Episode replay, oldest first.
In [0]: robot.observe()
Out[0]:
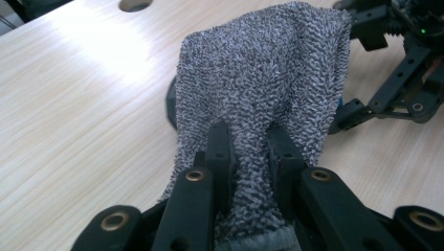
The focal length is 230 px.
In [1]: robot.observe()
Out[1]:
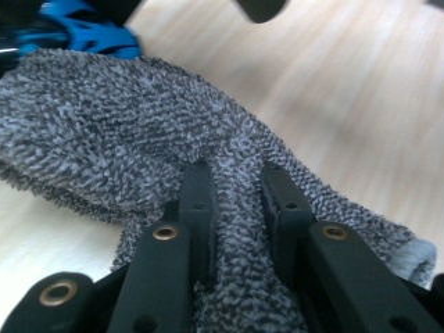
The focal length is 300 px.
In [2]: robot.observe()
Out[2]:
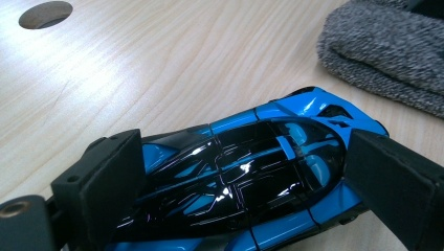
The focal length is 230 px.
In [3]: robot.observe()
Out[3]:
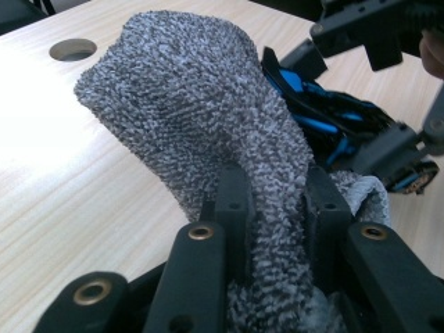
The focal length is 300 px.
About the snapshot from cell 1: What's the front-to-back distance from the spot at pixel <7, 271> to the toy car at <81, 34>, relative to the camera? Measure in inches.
1.2 in

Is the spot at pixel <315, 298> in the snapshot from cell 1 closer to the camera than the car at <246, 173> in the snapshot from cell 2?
yes

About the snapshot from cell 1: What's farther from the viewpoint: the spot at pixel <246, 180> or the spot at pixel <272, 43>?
the spot at pixel <272, 43>

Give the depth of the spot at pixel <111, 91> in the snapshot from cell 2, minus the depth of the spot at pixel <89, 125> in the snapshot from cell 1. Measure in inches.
3.4 in

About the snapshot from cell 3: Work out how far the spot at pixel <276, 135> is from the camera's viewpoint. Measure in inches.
3.8 in

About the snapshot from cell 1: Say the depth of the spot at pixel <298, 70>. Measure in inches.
7.2 in

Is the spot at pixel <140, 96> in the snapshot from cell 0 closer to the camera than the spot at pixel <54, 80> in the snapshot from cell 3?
yes

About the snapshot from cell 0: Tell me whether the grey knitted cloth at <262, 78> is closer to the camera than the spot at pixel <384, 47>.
yes

